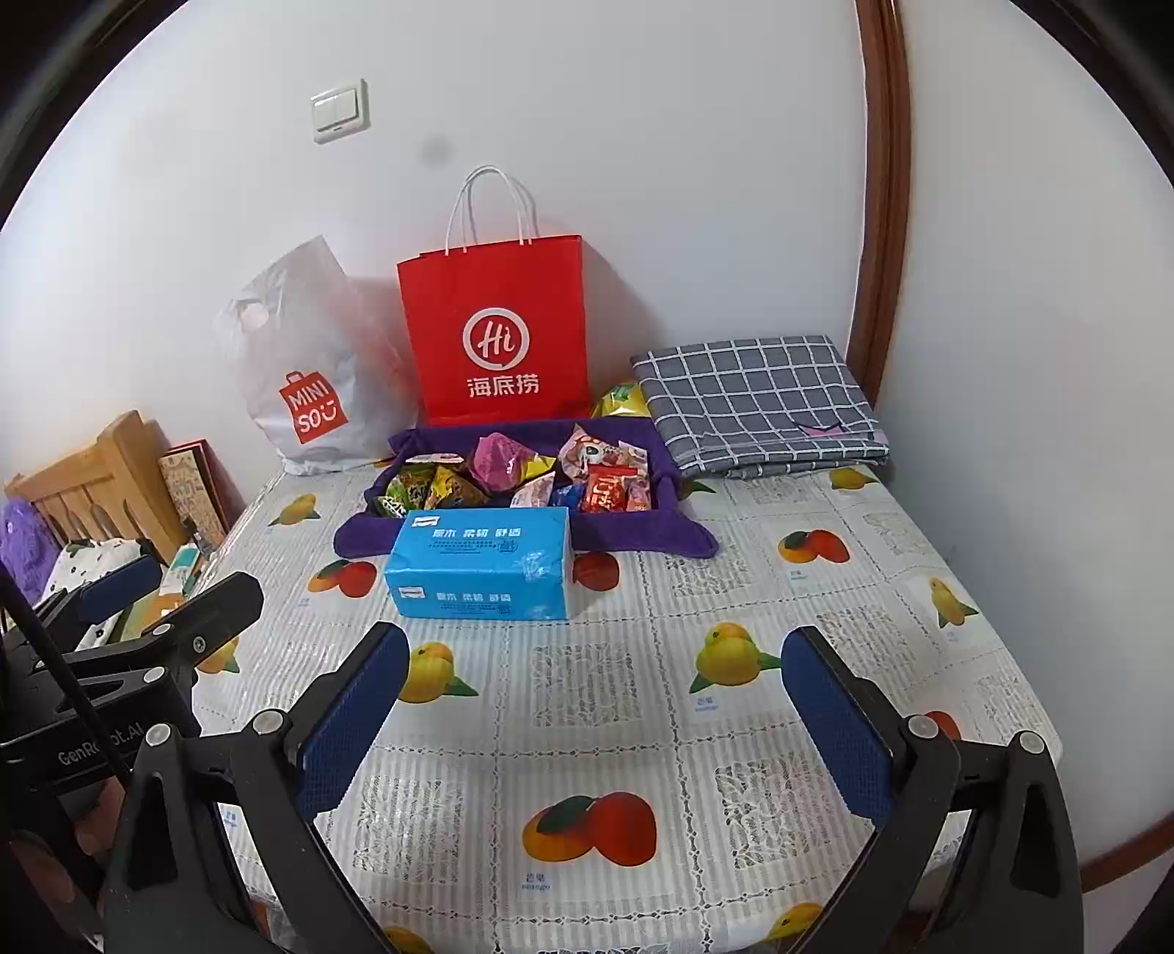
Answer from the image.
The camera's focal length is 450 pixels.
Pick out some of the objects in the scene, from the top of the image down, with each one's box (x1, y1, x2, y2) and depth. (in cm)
1. red paper bag: [398, 166, 591, 426], 52.3 cm
2. white plastic bag: [215, 236, 417, 474], 50.5 cm
3. gray checkered cloth: [632, 335, 889, 479], 59.3 cm
4. yellow snack packet: [591, 382, 651, 417], 61.7 cm
5. purple cloth: [334, 416, 718, 559], 42.8 cm
6. pink snack packet: [470, 432, 538, 492], 48.3 cm
7. yellow snack packet: [519, 455, 556, 484], 50.7 cm
8. red snack packet: [580, 465, 637, 513], 46.0 cm
9. pink snack packet: [510, 470, 555, 507], 46.8 cm
10. green snack packet: [373, 476, 414, 518], 45.5 cm
11. blue tissue box: [384, 507, 572, 620], 35.0 cm

